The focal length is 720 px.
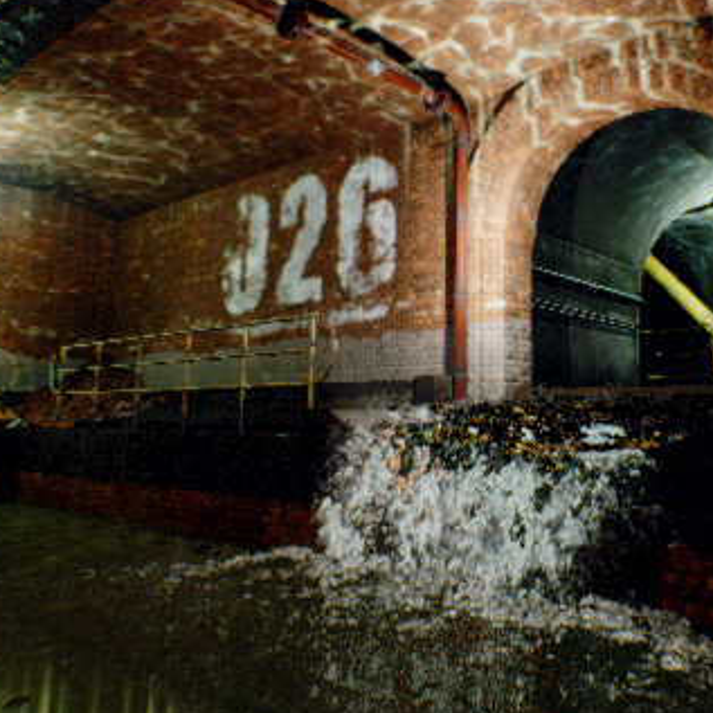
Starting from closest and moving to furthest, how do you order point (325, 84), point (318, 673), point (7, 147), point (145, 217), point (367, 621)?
point (367, 621) → point (318, 673) → point (325, 84) → point (7, 147) → point (145, 217)

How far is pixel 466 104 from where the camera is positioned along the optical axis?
9.55m

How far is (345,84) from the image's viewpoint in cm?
973

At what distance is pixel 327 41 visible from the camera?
7.64m

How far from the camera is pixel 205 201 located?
562 inches

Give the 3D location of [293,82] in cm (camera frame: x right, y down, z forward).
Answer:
(-82, -383, 990)

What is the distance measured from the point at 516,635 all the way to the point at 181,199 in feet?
37.3

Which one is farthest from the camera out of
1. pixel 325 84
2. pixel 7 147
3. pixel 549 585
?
pixel 7 147

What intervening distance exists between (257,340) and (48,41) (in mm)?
5650

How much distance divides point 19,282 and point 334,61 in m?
9.23

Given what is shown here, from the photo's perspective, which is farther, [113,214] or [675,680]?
[113,214]

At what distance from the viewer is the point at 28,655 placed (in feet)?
40.6

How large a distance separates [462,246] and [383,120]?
8.71 ft

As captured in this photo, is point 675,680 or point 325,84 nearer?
point 675,680

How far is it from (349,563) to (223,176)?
8.46m

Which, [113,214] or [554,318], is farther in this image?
[113,214]

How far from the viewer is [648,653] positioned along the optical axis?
16.5 ft

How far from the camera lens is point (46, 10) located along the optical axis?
7.70 metres

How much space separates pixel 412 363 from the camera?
9966 mm

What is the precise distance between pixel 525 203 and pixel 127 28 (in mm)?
5188

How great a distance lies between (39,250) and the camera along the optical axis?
15.8 metres

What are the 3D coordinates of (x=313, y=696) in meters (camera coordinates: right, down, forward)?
(-0.34, 3.29, 7.58)

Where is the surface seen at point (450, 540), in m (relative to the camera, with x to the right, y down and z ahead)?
(0.91, 1.65, 6.67)
